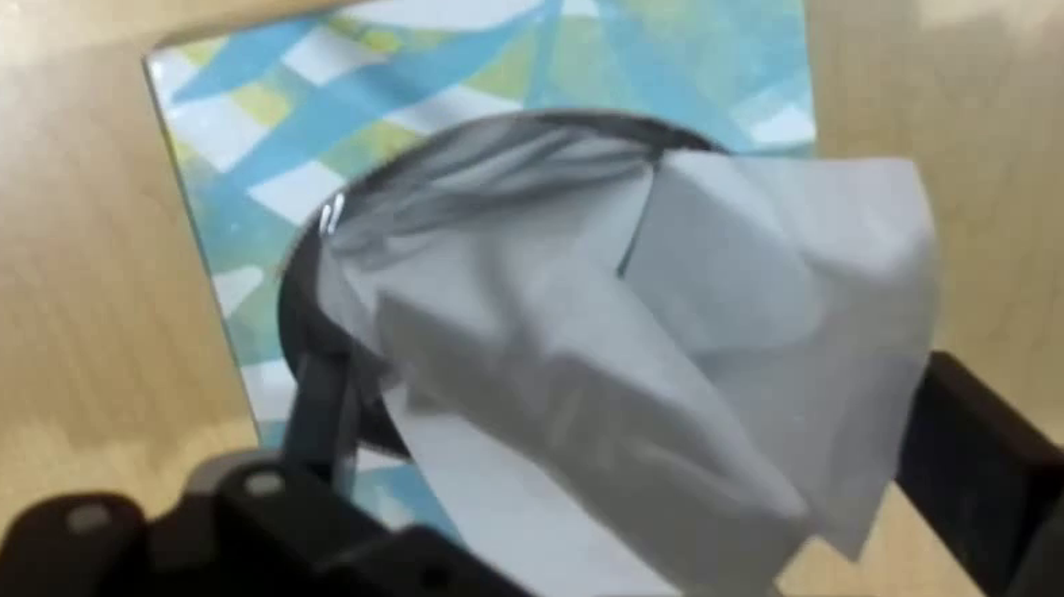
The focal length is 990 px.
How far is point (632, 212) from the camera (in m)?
0.17
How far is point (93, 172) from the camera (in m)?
0.30
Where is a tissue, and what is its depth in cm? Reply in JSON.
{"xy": [572, 332], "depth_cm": 15.1}
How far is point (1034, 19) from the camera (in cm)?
29.7
